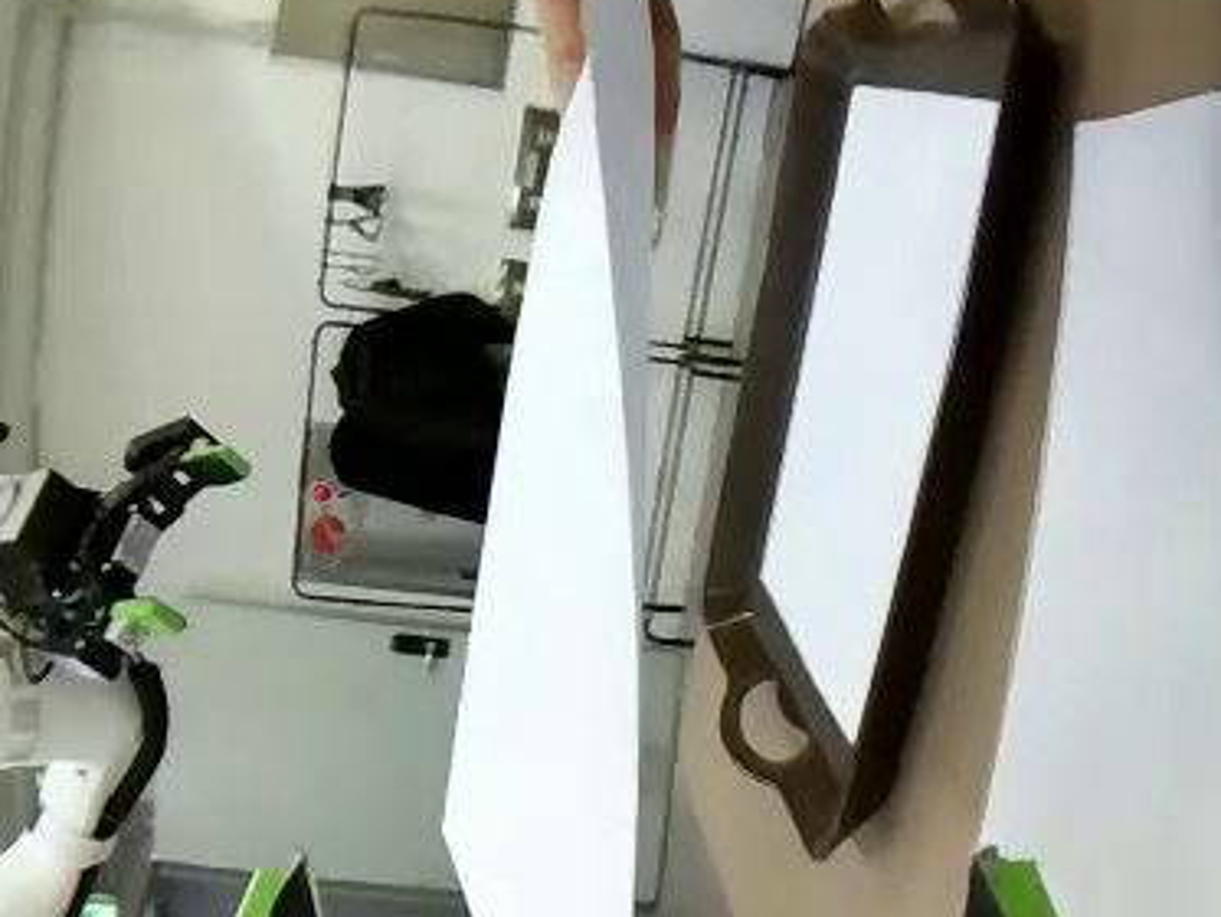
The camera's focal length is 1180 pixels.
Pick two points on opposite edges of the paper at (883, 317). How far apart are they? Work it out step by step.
True size ≈ 29.9 cm
Opposite edges: (814, 678), (927, 93)
Apparent size = √((927 - 814)² + (678 - 93)²) = 596 px
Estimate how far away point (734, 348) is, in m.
4.141
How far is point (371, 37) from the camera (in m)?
3.836
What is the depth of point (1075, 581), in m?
0.379
